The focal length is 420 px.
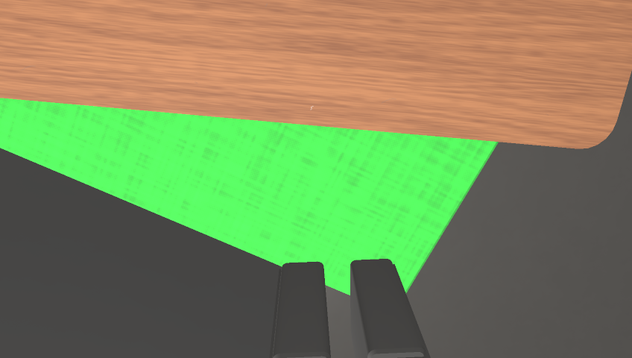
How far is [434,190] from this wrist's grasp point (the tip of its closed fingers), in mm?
145

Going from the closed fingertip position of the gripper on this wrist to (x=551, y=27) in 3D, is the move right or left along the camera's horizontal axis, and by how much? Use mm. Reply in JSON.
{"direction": "right", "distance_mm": 111}

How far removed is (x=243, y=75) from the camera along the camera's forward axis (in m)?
0.211

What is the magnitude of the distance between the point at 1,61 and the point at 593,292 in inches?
59.33

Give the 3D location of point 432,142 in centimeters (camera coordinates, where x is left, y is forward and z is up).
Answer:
(-6.2, 22.3, 1.9)

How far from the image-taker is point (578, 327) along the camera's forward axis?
129.8 cm

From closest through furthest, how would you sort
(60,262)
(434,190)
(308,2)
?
1. (308,2)
2. (434,190)
3. (60,262)

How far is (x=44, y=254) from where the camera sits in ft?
1.476

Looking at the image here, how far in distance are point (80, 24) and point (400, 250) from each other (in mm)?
205

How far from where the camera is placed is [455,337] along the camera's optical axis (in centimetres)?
130.4

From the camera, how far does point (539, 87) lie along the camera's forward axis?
21.4 cm

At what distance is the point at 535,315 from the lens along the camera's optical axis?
1.283 metres

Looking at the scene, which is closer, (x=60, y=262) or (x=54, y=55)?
(x=54, y=55)

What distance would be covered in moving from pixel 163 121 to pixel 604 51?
228mm

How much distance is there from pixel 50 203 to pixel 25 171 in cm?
8.4

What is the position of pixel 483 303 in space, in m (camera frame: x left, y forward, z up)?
(-0.510, 1.270, -0.378)

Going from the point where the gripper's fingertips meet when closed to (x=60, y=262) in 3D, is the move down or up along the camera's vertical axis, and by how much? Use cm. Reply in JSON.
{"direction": "down", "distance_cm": 6.1}

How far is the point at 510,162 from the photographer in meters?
1.144

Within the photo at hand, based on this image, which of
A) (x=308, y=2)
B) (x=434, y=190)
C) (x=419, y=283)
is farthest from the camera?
(x=419, y=283)

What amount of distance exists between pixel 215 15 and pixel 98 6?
0.184ft

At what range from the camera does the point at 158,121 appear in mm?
218

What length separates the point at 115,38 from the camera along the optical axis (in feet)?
0.674

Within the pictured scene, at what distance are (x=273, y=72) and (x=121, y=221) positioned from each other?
45.2 cm

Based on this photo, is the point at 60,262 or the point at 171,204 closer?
the point at 171,204

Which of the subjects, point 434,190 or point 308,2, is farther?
point 434,190

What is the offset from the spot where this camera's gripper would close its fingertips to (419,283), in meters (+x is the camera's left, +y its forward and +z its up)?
(-0.304, 1.148, -0.283)

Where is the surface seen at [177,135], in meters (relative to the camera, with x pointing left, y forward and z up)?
(0.073, 0.220, 0.023)
